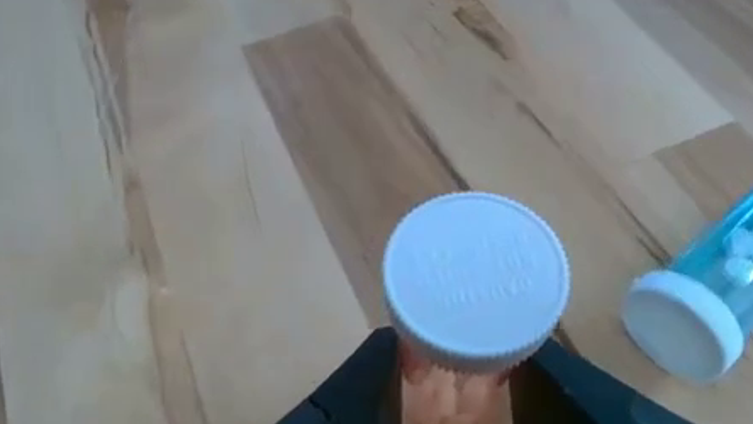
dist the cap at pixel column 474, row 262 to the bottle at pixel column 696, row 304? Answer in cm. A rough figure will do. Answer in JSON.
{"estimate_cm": 7}

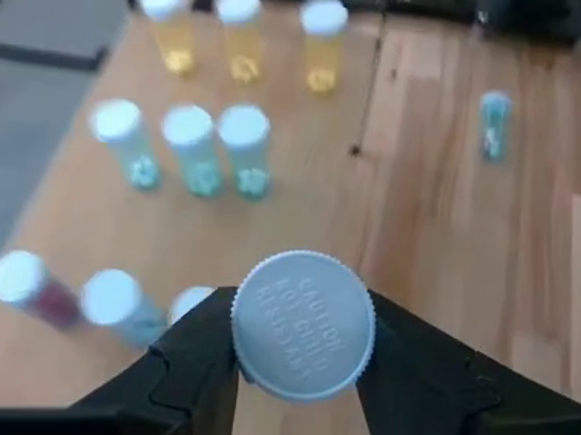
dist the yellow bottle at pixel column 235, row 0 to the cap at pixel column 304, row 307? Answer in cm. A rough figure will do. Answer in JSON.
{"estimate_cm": 27}

